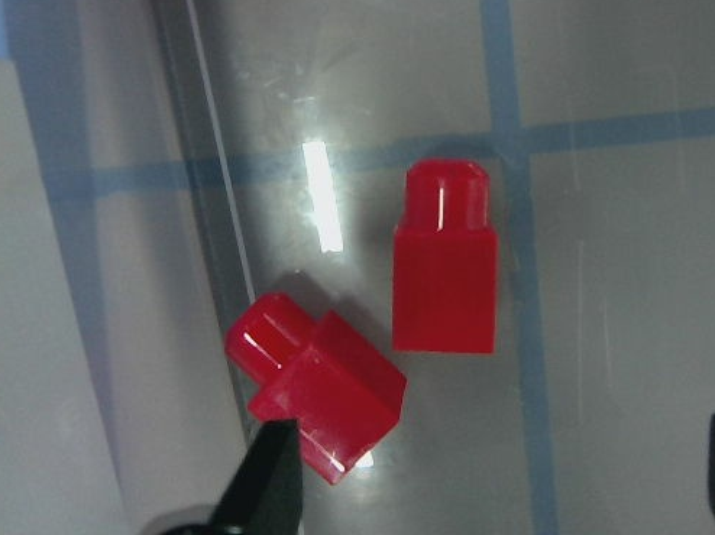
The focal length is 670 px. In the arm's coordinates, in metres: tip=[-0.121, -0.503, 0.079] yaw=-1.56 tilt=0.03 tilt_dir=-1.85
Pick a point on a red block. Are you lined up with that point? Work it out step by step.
Red block: pixel (446, 245)
Where the gripper would land: (486, 363)
Gap right in the image ≈ -0.012 m
Gap up in the image ≈ 0.037 m
Image right, in the arm's axes = (cos(yaw), sin(yaw)) = (cos(-1.56), sin(-1.56)) = (0.011, -1.000)
Image up, in the arm's axes = (-sin(yaw), cos(yaw)) = (1.000, 0.011)
Move = gap right × image right + gap up × image up = -0.012 × (0.011, -1.000) + 0.037 × (1.000, 0.011) = (0.037, 0.012) m
Goal = tip + move = (-0.121, -0.503) + (0.037, 0.012) = (-0.084, -0.491) m
Length of the move = √(0.037² + 0.012²) = 0.039 m
Lined up (within 0.02 m)? 0.039 ≥ 0.02, so no
